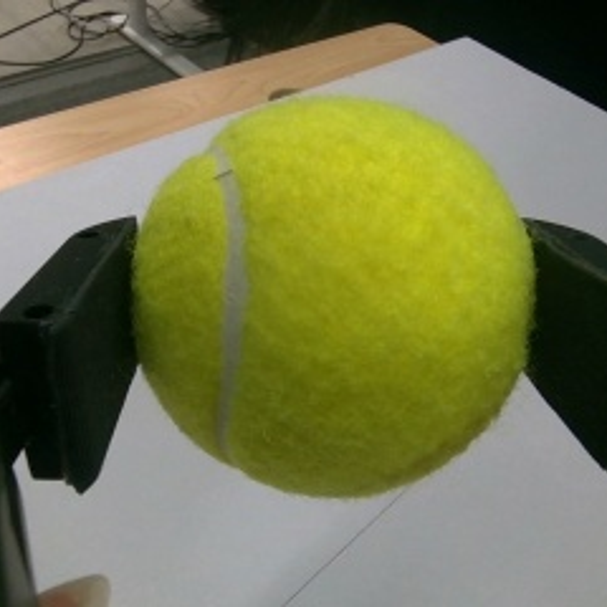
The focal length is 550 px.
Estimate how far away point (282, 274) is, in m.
0.078
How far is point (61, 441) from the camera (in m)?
0.078
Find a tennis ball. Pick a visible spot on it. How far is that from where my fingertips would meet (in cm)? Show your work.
Where the fingertips would meet: at (315, 280), depth ≈ 10.8 cm
Tennis ball: at (332, 254), depth ≈ 7.7 cm
Ahead = object depth − fingertip depth = 7.7 − 10.8 = -3.1 cm
Right of the fingertips ≈ 0.1 cm
Down from the fingertips ≈ -0.2 cm
Straight-line distance = √(ahead² + right² + down²) = √((-3.1)² + 0.1² + (-0.2)²) = 3.1 cm
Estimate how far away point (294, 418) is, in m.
0.082
